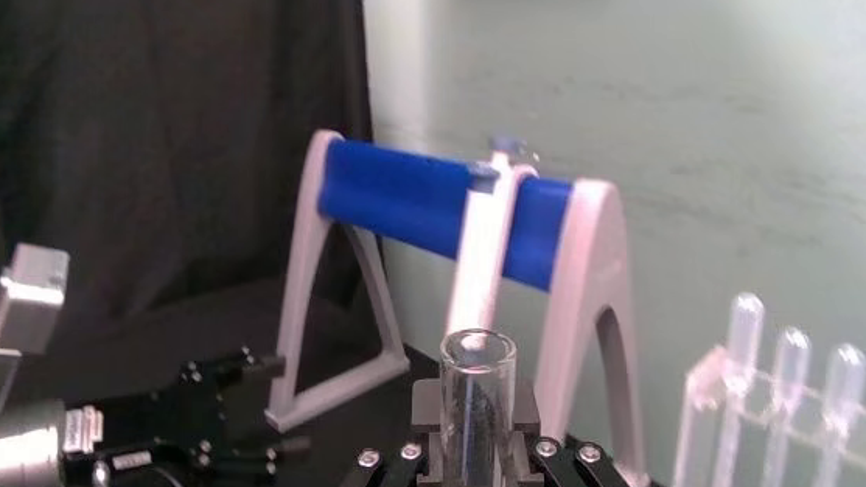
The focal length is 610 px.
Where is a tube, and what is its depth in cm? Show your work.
Location: (478, 425)
Endpoints: (440, 429), (512, 429)
Span in the image = 512 − 440 = 72 px
Physical span ≈ 1.6 cm
Depth = focal length × physical span / span in the image = 610 × 1.6 / 72 = 13.6 cm
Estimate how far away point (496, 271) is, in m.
0.395
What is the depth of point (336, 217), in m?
0.546
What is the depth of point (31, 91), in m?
0.689
